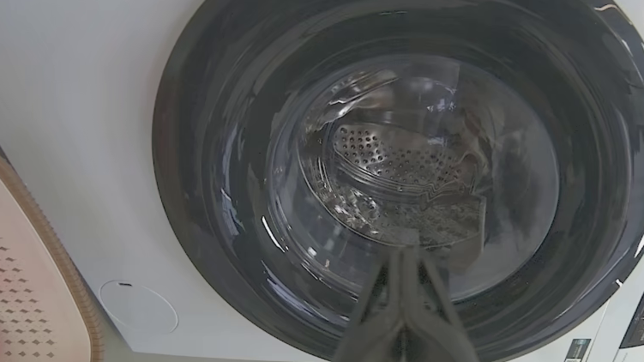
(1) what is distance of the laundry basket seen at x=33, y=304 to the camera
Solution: 480 mm
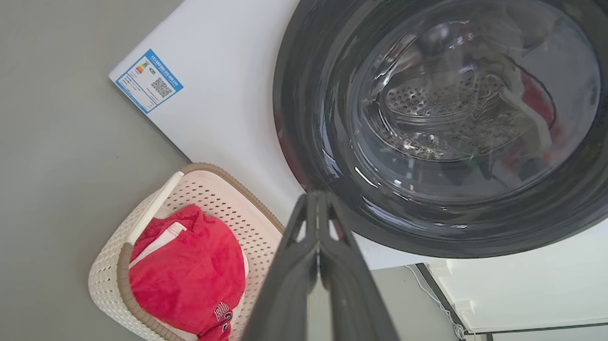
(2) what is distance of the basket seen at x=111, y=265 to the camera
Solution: 344 mm
